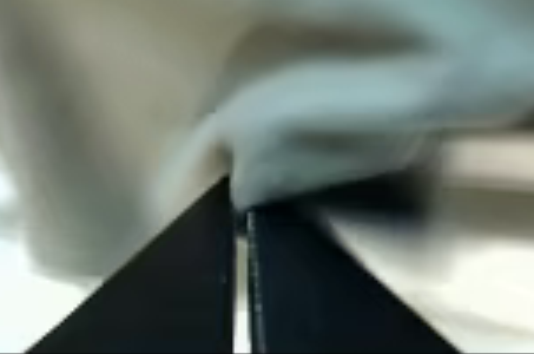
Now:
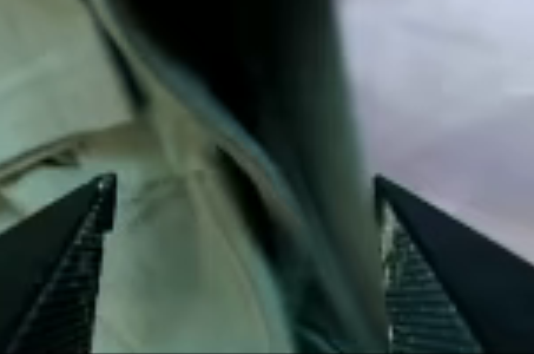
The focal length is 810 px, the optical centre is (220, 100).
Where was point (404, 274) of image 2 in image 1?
on the gripper
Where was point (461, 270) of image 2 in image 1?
on the gripper
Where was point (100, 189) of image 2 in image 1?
on the gripper
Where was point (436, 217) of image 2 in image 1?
on the gripper
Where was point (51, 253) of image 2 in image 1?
on the gripper
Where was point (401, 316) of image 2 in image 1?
on the gripper
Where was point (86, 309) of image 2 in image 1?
on the gripper
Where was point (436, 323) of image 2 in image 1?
on the gripper
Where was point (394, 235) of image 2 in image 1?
on the gripper
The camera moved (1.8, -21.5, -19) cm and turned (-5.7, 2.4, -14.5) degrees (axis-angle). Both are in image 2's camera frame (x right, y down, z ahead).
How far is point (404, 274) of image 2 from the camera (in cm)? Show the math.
Match in image 1: it moves with the camera, so can't triangulate
Depth ≈ 14.3 cm
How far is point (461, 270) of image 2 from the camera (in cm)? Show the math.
Match in image 1: it moves with the camera, so can't triangulate
Depth ≈ 12.3 cm
